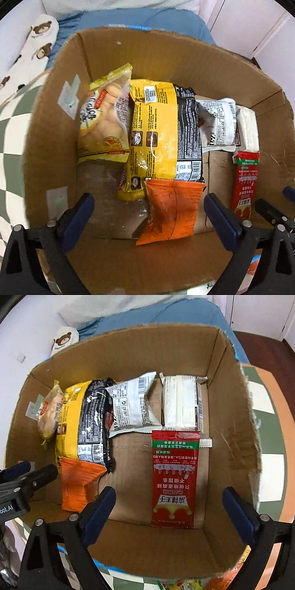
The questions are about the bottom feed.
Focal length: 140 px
Input: how wide would u say the red packet at (175, 477) is
[cm] Just the number.
Output: 5.4
Input: Give me the depth of the box at (230, 436). [cm] Just the number.
Output: 13.0
